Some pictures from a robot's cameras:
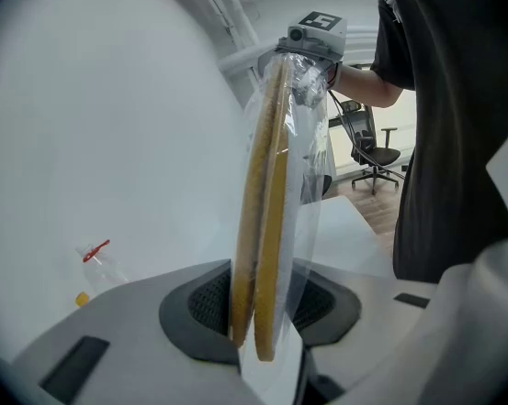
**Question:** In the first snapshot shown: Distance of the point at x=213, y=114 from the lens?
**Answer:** From where the picture was taken, the point at x=213, y=114 is about 34.1 in away.

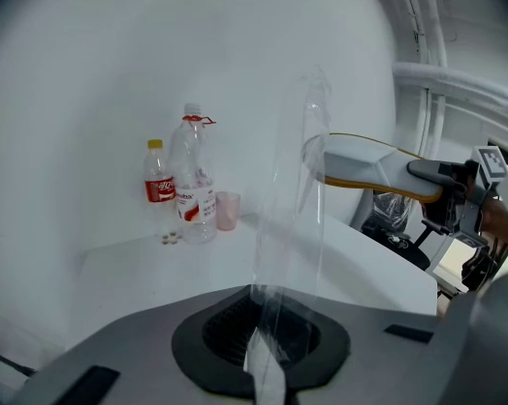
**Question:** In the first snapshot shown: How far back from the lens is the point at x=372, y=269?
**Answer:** The distance between the lens and the point at x=372, y=269 is 9.6 in.

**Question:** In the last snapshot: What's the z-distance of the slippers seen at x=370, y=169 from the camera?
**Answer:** The slippers seen at x=370, y=169 lies at roughly 7.9 in from the camera.

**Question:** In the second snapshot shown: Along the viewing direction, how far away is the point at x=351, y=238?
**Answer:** The distance from the camera to the point at x=351, y=238 is 16.4 in.

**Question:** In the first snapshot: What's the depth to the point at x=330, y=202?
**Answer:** Seen from the camera, the point at x=330, y=202 lies at a depth of 20.2 in.

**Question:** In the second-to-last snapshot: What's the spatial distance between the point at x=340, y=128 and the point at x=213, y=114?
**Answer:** distance from the point at x=340, y=128 to the point at x=213, y=114 is roughly 82.7 in

